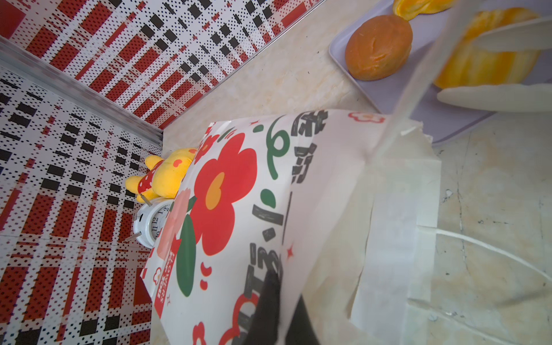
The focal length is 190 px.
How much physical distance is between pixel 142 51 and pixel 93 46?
90 millimetres

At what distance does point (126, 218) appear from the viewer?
45.1 centimetres

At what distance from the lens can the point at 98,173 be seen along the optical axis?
442 millimetres

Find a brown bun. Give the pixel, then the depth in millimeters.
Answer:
(377, 47), 272 millimeters

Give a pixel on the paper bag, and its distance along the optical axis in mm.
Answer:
(239,194), 131 mm

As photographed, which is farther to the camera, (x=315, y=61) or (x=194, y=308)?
(x=315, y=61)

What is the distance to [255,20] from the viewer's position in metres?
0.490

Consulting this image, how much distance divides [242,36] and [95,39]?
0.321 meters

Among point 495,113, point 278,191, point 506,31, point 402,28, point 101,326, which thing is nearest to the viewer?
point 278,191

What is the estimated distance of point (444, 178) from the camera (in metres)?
0.220

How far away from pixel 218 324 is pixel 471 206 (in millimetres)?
256

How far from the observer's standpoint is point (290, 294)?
0.070 metres

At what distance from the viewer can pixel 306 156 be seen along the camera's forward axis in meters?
0.108

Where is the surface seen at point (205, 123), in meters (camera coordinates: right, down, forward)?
(-0.188, -0.113, 0.492)

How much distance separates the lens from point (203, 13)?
0.445 m

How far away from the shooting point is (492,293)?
174mm

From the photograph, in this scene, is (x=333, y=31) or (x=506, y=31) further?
(x=333, y=31)

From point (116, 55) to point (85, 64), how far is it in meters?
0.069

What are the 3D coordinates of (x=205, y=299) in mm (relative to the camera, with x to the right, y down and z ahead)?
(-46, 74, 118)
